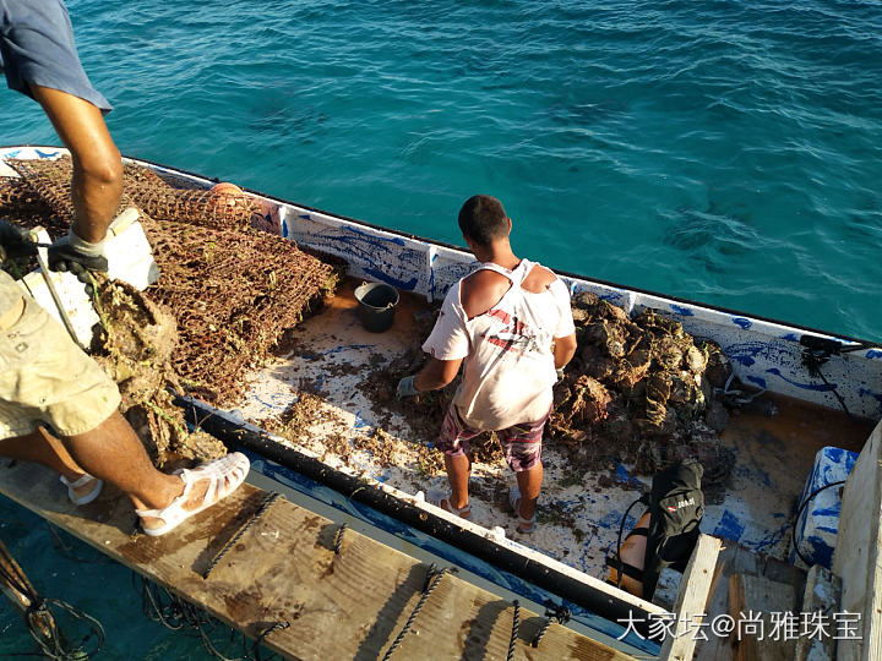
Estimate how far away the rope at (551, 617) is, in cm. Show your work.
Opposite edges: (551, 600), (535, 648)
Physical span ≈ 21.4 cm
Span in the image = √((551 − 535)² + (648 − 600)²) = 51 px
Focal length ≈ 570 px
Depth = focal length × physical span / span in the image = 570 × 21.4 / 51 = 239.2 cm
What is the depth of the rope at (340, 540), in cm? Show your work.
Opposite edges: (343, 524), (335, 555)
Physical span ≈ 14.7 cm
Span in the image = √((343 − 335)² + (555 − 524)²) = 32 px
Depth = focal length × physical span / span in the image = 570 × 14.7 / 32 = 261.8 cm
